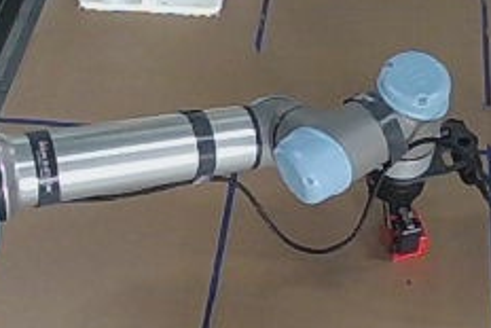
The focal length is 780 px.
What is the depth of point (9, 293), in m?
1.10
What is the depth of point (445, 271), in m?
1.12
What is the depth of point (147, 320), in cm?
107.3
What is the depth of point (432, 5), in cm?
142.4
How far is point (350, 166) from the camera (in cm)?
78.4
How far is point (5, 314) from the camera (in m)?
1.08
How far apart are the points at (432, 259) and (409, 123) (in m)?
0.37
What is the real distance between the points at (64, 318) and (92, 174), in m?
0.38
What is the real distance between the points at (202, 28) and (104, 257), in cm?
46.7
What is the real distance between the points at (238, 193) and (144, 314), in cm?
22.8
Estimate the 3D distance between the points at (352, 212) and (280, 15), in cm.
43.4
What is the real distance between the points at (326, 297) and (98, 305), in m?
0.32
